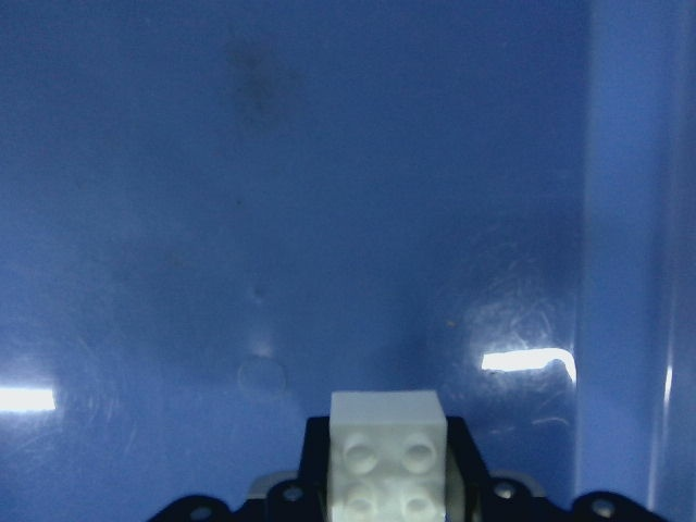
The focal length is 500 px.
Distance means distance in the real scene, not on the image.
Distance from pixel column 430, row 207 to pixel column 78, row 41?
Around 0.12 m.
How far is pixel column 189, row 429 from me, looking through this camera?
Around 0.18 m.
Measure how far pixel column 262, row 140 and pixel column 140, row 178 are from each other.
Around 0.04 m.
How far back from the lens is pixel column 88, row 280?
Around 0.17 m.
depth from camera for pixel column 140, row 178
Around 0.16 m.
